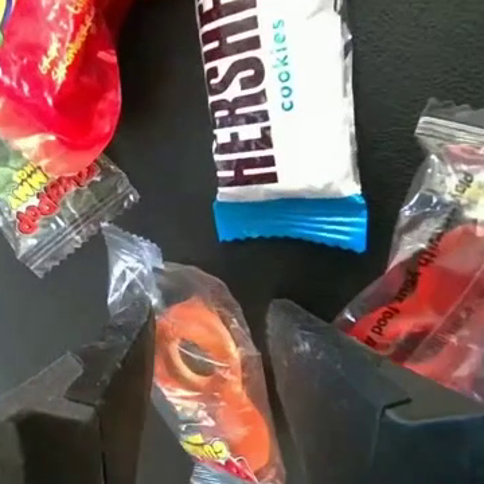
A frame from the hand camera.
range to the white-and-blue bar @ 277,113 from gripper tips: 0.052m
